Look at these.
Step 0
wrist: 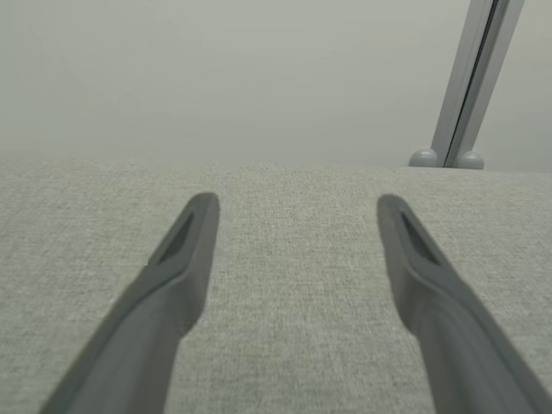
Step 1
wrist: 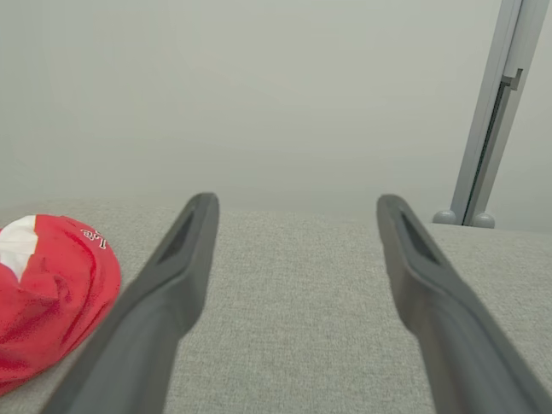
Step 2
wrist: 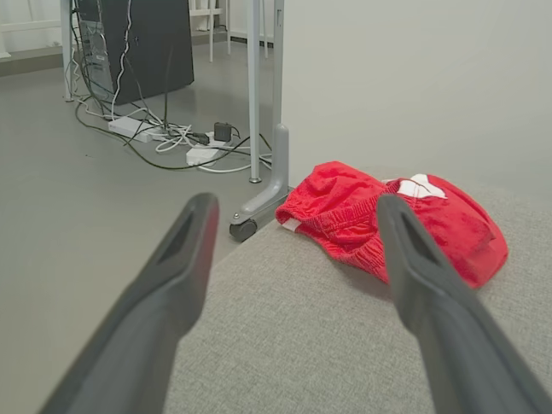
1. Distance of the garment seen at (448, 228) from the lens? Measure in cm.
approximately 29.4 centimetres
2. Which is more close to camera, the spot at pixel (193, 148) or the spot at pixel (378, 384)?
the spot at pixel (378, 384)
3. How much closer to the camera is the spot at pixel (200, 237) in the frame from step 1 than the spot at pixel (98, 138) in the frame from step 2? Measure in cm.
159.7 centimetres
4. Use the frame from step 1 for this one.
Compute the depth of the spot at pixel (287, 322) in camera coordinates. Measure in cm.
approximately 30.3 centimetres
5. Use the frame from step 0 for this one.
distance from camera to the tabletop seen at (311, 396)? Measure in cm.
approximately 13.3 centimetres
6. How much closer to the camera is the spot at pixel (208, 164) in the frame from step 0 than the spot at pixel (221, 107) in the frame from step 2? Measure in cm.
162.3 centimetres
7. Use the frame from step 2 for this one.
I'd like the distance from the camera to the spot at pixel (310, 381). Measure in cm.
approximately 26.1 centimetres
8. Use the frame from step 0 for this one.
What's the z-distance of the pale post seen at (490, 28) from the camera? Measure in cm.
approximately 50.2 centimetres
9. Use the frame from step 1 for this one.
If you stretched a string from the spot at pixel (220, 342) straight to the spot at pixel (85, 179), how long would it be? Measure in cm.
approximately 64.2 centimetres
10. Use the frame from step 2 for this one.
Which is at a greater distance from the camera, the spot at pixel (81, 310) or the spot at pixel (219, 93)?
the spot at pixel (219, 93)
